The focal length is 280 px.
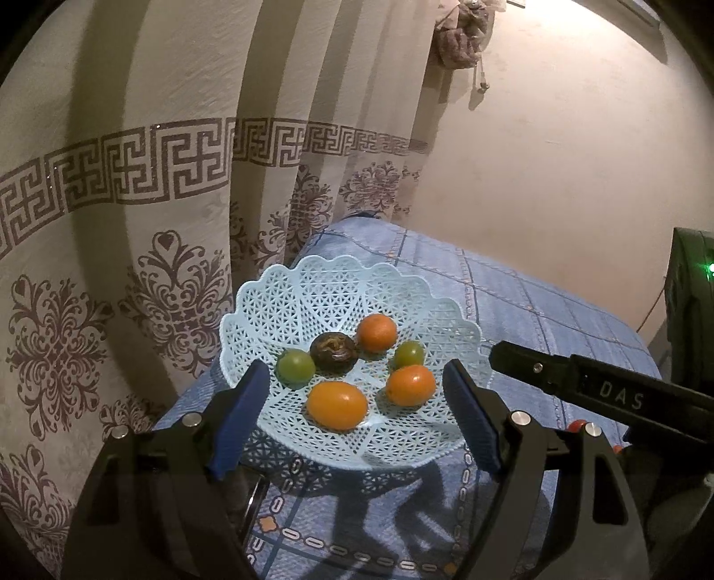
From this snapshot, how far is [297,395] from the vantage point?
208 mm

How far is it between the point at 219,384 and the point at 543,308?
1.664 feet

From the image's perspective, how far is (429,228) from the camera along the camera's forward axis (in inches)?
45.74

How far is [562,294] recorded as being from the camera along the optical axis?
49.4 centimetres

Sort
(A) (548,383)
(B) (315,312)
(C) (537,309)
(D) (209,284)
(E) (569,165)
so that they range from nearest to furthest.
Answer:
(A) (548,383), (D) (209,284), (B) (315,312), (C) (537,309), (E) (569,165)

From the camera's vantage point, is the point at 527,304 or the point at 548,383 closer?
the point at 548,383

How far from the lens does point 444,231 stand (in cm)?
114.4

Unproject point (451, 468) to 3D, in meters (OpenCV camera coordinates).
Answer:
(0.076, 0.139, 0.175)

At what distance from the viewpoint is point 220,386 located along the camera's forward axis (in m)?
0.189

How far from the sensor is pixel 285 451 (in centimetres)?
16.4

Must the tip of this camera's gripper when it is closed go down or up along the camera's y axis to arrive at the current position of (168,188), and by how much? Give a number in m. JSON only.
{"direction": "up", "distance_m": 0.099}

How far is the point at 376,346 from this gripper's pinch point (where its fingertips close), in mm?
116

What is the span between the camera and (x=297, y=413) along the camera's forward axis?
18.8 centimetres

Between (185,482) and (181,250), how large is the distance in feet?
0.515

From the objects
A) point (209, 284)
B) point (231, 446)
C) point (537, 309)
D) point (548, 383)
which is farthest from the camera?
point (537, 309)

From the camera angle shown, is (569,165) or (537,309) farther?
(569,165)

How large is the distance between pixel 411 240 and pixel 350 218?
131mm

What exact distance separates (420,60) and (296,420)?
0.776 m

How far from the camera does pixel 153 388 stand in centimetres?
22.9

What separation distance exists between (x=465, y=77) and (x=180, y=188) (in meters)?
1.185

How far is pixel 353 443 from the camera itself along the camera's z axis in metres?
0.174

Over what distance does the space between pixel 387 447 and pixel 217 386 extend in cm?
13.8

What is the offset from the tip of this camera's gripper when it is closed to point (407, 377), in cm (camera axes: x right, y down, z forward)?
(4.1, 3.0, 7.3)

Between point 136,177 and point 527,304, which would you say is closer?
point 136,177

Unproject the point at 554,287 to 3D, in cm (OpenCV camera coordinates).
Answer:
(46.2, -1.2, 51.4)

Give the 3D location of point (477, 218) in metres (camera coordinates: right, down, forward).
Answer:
(0.528, -0.318, 1.065)

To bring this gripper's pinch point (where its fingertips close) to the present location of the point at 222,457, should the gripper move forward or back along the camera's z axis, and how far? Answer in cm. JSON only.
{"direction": "back", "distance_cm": 6.8}
